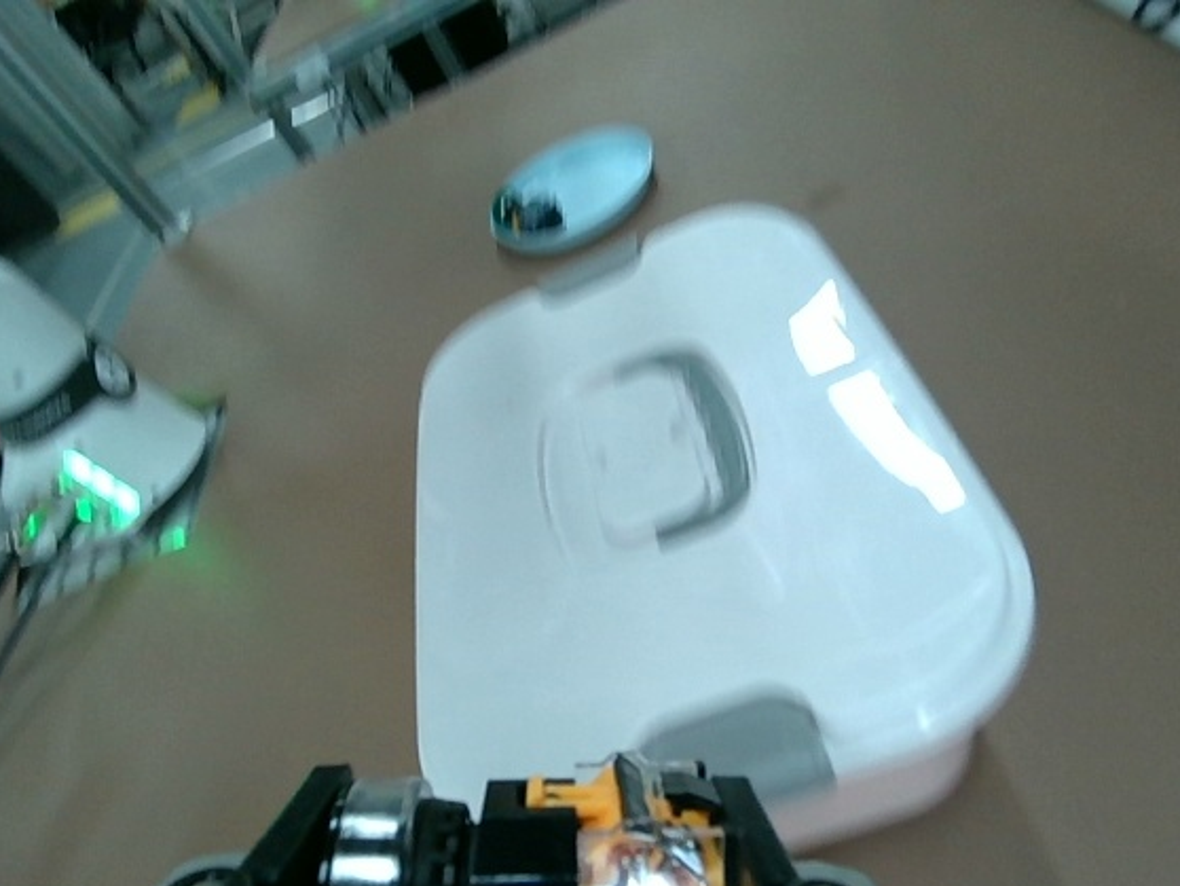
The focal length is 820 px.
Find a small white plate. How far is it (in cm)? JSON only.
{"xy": [580, 189], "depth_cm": 87.0}
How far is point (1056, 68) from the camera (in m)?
0.685
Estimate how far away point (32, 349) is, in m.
0.696
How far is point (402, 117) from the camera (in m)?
1.231
